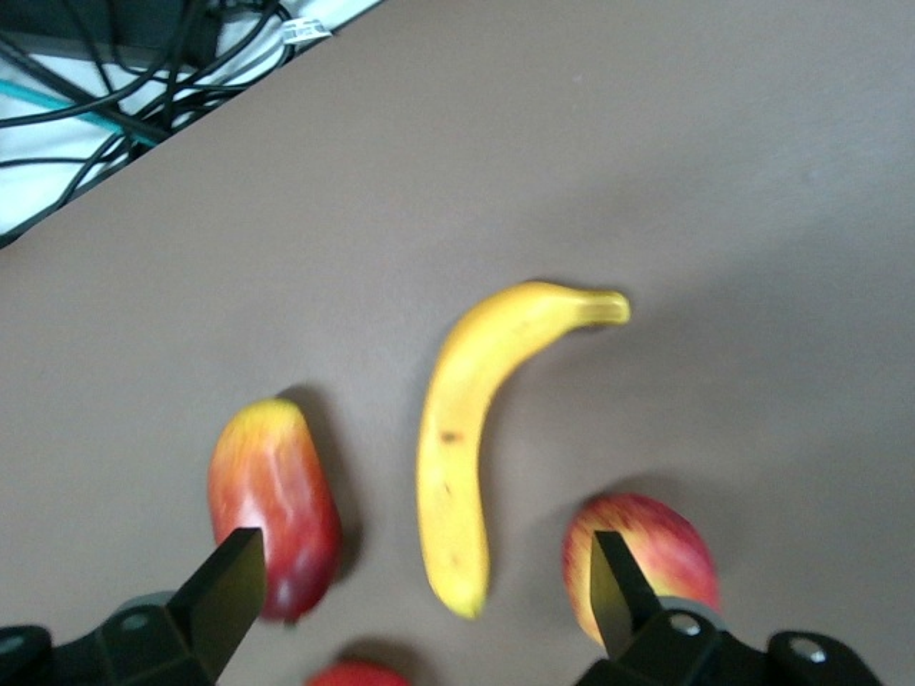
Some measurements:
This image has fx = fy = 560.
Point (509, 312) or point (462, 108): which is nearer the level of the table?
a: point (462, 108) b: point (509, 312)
a

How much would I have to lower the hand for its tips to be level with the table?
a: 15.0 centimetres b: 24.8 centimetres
a

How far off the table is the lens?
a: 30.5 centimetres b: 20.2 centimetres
a

